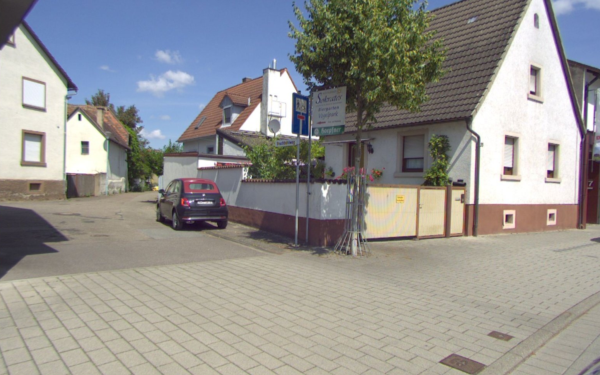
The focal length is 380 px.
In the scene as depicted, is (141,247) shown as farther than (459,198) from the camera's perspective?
No

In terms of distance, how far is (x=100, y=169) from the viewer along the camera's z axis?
2894 cm

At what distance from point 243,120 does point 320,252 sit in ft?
57.9

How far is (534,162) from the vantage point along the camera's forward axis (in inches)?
563

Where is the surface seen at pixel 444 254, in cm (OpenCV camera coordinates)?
(316, 143, 866)

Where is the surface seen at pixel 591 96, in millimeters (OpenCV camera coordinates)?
(12232, -3703, 17069)

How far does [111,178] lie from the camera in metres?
30.6

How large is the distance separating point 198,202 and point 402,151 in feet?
24.2

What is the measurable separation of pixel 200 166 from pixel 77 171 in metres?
16.6

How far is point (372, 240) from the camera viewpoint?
10.2 meters

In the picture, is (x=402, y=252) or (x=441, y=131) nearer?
(x=402, y=252)

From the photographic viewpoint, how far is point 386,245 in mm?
9460

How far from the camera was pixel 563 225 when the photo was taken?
15719 millimetres

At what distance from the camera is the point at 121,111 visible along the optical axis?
145 ft

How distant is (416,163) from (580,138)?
7.94 meters

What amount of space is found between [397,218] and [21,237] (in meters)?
9.21

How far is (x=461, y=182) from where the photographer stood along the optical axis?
12.2m

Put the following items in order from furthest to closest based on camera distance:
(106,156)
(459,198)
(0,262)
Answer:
(106,156) > (459,198) > (0,262)

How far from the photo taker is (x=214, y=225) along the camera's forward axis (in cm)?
1229

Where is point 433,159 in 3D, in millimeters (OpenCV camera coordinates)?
(4396, -904, 13063)

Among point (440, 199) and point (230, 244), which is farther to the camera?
point (440, 199)

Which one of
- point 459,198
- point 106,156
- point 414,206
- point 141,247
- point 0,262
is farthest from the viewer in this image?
point 106,156

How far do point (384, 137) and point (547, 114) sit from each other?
20.0ft
